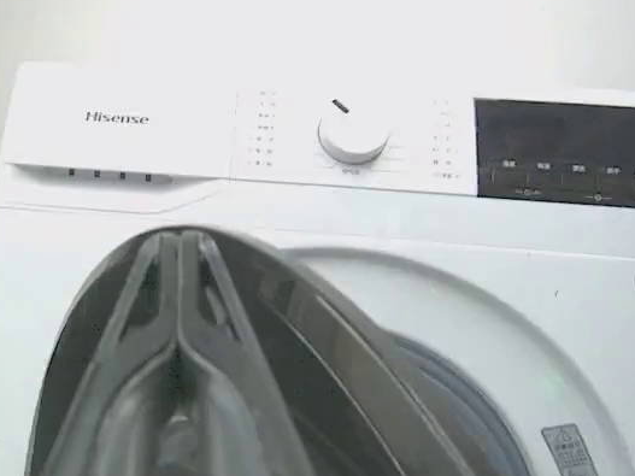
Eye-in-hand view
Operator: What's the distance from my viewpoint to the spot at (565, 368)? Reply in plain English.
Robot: Close to 50.2cm.
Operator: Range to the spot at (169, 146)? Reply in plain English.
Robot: That's 48.6cm.
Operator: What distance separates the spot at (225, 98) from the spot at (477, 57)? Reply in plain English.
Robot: The distance is about 66.3cm.
